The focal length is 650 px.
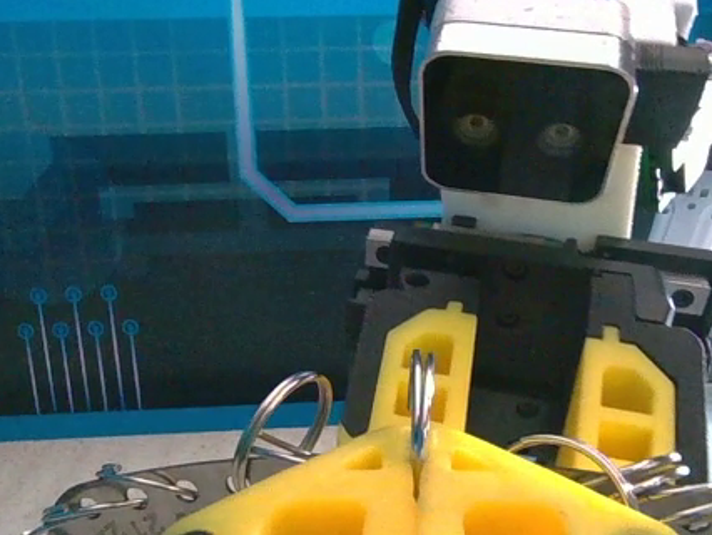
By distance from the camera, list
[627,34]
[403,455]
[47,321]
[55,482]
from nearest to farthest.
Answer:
[403,455] < [627,34] < [55,482] < [47,321]

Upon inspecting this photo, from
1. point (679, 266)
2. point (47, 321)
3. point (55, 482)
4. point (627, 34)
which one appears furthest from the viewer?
point (47, 321)

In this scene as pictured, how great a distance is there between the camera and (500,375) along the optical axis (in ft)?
0.59

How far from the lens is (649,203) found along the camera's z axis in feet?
0.85

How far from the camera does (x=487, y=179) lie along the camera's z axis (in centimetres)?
15.4

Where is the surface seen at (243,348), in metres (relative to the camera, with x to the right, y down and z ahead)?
(-0.121, 0.087, 0.726)

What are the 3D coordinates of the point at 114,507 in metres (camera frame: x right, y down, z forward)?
(-0.042, 0.041, 0.119)

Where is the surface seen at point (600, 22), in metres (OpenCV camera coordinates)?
(0.048, -0.048, 0.122)

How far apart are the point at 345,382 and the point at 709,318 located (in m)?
0.59

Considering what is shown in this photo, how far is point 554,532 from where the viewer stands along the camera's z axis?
70 millimetres

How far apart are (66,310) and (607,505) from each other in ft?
2.39

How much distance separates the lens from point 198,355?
2.392ft

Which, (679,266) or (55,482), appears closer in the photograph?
(679,266)

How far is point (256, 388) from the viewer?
74.0 centimetres

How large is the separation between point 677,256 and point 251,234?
21.99 inches

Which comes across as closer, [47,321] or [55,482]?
[55,482]

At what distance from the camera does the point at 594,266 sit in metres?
0.16

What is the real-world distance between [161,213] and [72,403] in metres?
0.24

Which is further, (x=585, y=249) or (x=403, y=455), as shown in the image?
(x=585, y=249)

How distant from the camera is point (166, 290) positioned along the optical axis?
708 millimetres

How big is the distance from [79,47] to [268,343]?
35.3 cm

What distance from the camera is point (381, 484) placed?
76mm
